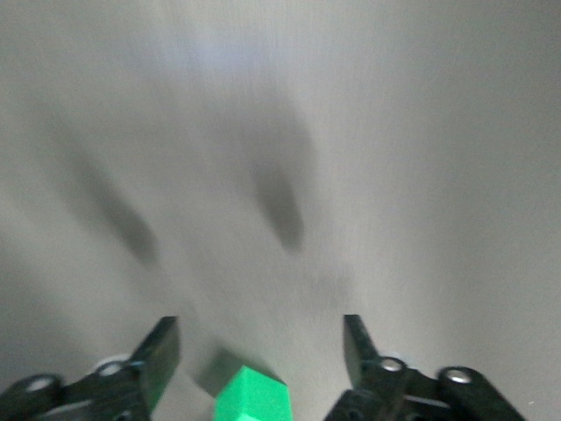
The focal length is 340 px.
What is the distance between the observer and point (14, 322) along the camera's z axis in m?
0.187

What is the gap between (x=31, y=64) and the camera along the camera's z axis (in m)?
0.142

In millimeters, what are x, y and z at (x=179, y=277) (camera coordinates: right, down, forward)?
(-57, 35, 186)

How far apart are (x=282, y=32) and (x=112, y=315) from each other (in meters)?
0.173

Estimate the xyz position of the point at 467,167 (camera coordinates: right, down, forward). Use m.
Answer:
(0.097, -0.025, 0.178)

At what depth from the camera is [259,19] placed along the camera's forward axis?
144 mm

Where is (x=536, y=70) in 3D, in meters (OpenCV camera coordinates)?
(0.122, -0.069, 0.163)

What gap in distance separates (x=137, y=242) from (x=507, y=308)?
230mm

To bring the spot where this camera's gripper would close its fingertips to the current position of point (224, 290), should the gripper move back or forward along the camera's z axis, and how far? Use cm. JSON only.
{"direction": "forward", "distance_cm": 2.8}

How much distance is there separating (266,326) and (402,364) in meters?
0.109

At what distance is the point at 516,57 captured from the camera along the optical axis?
0.525 feet

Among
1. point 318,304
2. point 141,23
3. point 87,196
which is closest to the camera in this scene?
point 141,23

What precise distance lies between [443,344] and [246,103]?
0.196m

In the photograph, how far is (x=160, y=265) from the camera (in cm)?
18.3

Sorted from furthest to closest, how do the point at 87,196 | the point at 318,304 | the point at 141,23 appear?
1. the point at 318,304
2. the point at 87,196
3. the point at 141,23

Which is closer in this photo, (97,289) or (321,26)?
(321,26)

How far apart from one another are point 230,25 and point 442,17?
0.094m

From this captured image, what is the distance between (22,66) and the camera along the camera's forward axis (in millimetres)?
142

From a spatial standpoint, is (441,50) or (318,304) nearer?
(441,50)

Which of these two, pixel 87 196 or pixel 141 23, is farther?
pixel 87 196

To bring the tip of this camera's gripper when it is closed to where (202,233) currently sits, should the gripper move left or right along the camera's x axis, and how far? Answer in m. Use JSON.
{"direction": "left", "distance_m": 0.032}

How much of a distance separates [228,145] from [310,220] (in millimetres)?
58

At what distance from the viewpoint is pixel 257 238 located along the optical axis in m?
0.182

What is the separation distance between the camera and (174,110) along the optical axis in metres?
0.154

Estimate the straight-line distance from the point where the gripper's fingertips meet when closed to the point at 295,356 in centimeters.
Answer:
6.2

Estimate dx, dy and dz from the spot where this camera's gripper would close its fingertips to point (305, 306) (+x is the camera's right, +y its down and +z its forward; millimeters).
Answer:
(24, -7, 37)

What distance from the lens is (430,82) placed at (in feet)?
0.527
